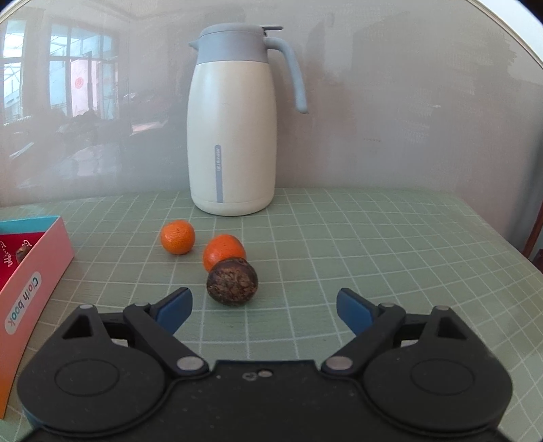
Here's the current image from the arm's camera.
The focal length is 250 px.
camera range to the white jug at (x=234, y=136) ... 29.9cm.
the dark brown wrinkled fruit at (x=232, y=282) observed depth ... 19.9cm.
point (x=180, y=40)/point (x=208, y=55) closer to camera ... Point (x=208, y=55).
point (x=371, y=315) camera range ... 9.2cm.
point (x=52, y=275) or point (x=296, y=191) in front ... Point (x=52, y=275).
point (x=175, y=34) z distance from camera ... 31.7cm.
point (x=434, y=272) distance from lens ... 25.4cm.
